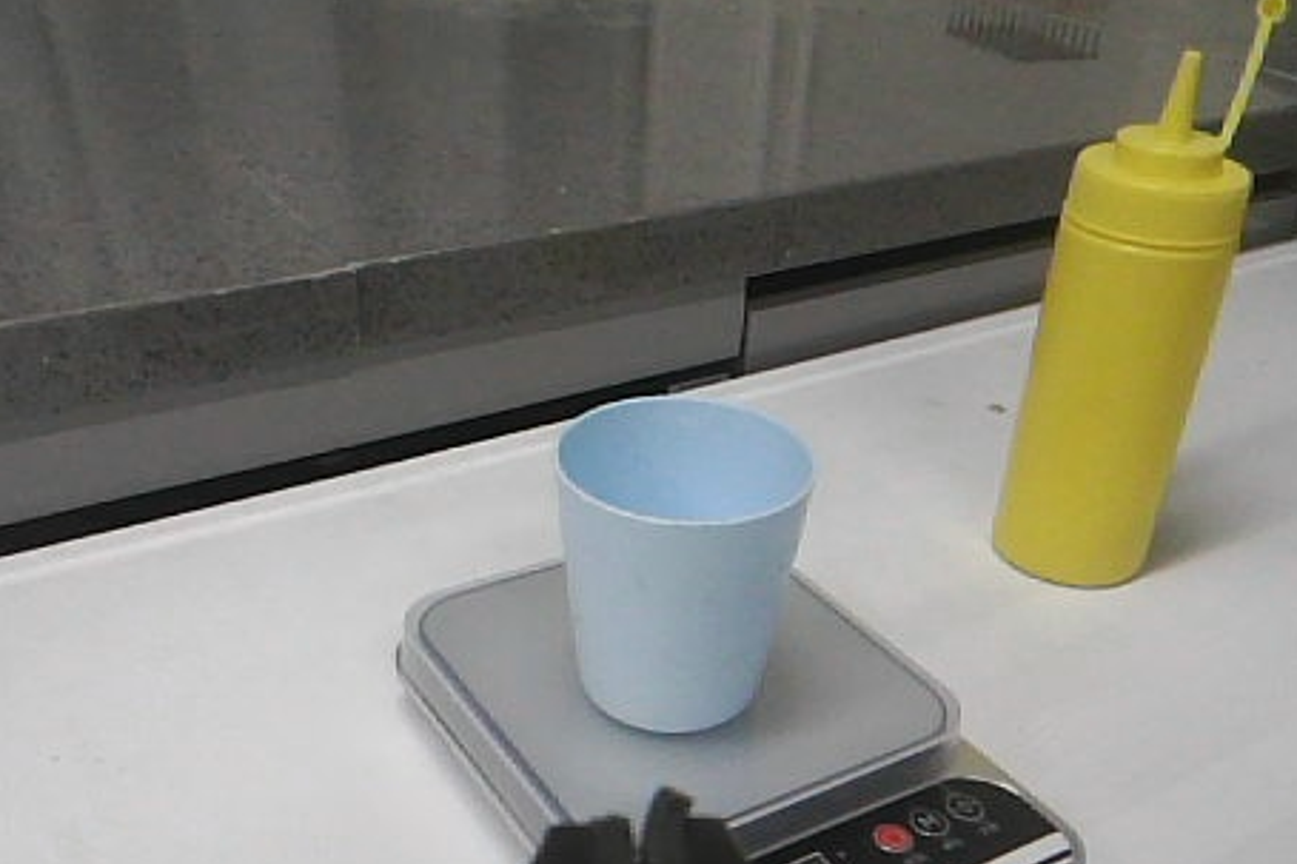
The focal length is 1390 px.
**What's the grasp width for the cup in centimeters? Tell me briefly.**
I'd estimate 6.5 cm.

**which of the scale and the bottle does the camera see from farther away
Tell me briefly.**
My answer is the bottle.

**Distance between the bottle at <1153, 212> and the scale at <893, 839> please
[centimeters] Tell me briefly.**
Roughly 23.5 cm in a straight line.

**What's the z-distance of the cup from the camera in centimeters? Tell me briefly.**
Around 44.5 cm.

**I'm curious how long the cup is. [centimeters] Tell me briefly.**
I'd say 10.3 cm.

